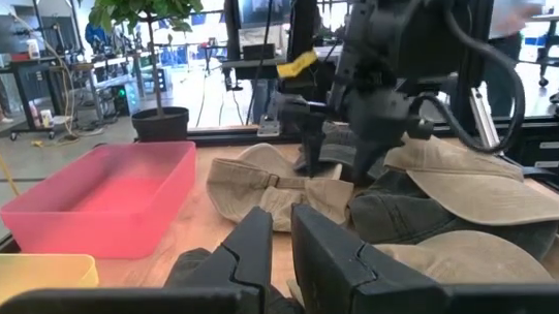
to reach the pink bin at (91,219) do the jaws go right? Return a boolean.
false
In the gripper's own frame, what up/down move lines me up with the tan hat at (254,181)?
Move the gripper 5.2 in down.
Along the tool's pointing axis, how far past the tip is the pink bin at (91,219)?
Estimated 9.4 in.
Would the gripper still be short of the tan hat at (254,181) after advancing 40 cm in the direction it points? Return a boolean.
false
